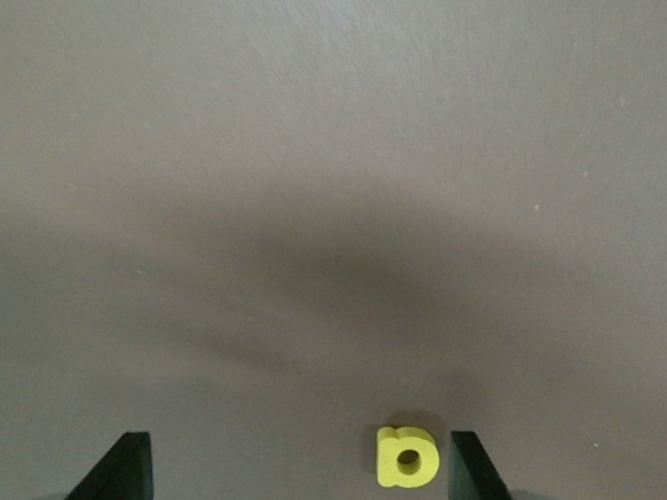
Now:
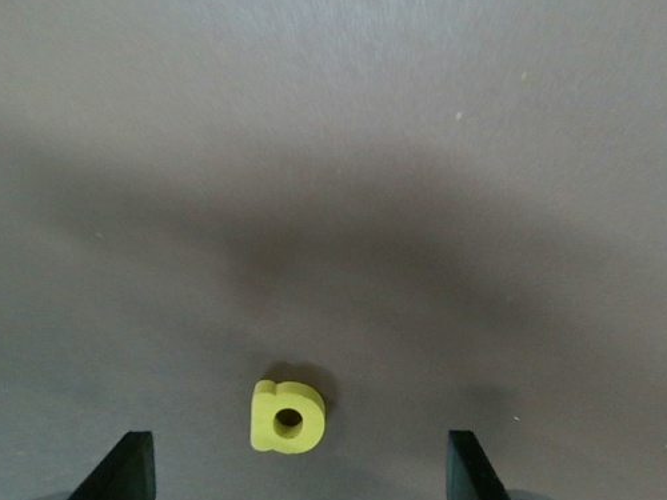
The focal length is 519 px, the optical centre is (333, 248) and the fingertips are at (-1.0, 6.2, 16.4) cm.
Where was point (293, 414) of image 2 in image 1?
[412, 454]
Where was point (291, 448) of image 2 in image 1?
[411, 483]
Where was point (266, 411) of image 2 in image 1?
[390, 453]
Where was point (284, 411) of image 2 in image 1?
[405, 452]
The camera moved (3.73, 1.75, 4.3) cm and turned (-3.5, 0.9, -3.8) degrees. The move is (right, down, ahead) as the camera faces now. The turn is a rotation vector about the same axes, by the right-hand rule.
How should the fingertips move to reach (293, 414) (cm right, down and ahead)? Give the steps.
In image 1: (412, 454)
Lens distortion: small
Corrected for the turn = (412, 454) rotated by (3.5, -0.9, 3.8) degrees = (390, 422)
Shift in x = 390 - 293 = 97 px
Pixels from centre = 390 - 333 = 57 px
Depth = (focal length * move right - pixels from centre * move ahead) / shift = (519 * 3.73 - 57 * 4.3) / 97 = (1935.87 - 245.1) / 97 = 1690.77 / 97 = 17.4 cm
Right of the camera = (x - centre x) * depth / focal length = (293 - 333) * 17.4 / 519 = -1.3 cm
Down from the camera = (y - centre y) * depth / focal length = (414 - 248) * 17.4 / 519 = 5.6 cm
From the fingertips = (right, down, depth) - fingertips = (-1.3, 5.6, 17.4) - (-1.0, 6.2, 16.4) = (-0.3, -0.6, 1.0) cm
Would closing now pinch that exact spot? maybe
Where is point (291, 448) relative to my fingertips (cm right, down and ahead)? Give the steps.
In image 1: (411, 483)
Lens distortion: small
Corrected for the turn = (411, 483) rotated by (3.5, -0.9, 3.8) degrees = (387, 450)
Shift in x = 387 - 291 = 96 px
Pixels from centre = 387 - 333 = 54 px
Depth = (focal length * move right - pixels from centre * move ahead) / shift = (519 * 3.73 - 54 * 4.3) / 96 = (1935.87 - 232.2) / 96 = 1703.67 / 96 = 17.7 cm
Right of the camera = (x - centre x) * depth / focal length = (291 - 333) * 17.7 / 519 = -1.4 cm
Down from the camera = (y - centre y) * depth / focal length = (448 - 248) * 17.7 / 519 = 6.8 cm
From the fingertips = (right, down, depth) - fingertips = (-1.4, 6.8, 17.7) - (-1.0, 6.2, 16.4) = (-0.4, 0.6, 1.3) cm
Would closing now pinch that exact spot? maybe
